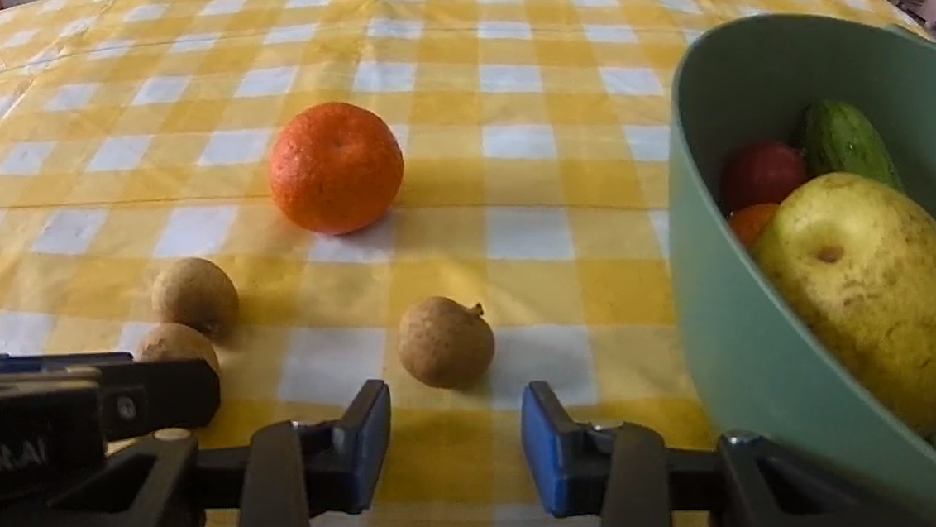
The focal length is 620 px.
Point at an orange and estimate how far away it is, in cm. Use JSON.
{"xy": [334, 163], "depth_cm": 20.2}
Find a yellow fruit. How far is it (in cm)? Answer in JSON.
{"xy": [853, 256], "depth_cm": 10.2}
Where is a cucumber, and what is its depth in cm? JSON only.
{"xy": [839, 136], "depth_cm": 18.3}
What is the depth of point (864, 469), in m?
0.085
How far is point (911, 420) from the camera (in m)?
0.097
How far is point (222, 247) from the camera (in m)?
0.219
